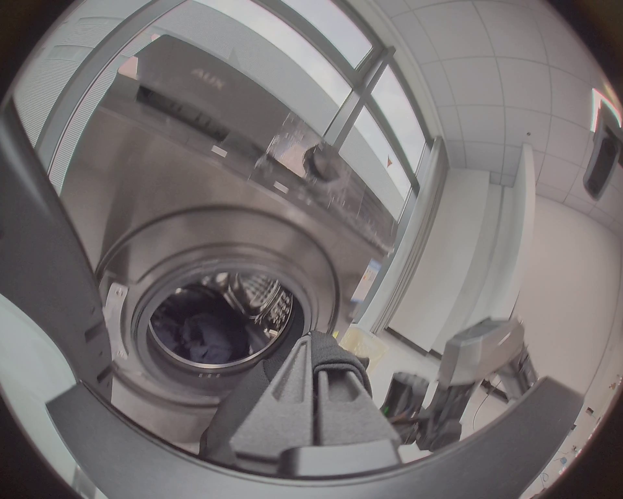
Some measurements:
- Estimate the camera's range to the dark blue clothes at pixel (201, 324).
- roughly 0.380 metres
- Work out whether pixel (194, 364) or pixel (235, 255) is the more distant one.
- pixel (194, 364)
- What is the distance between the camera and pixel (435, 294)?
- roughly 1.888 metres
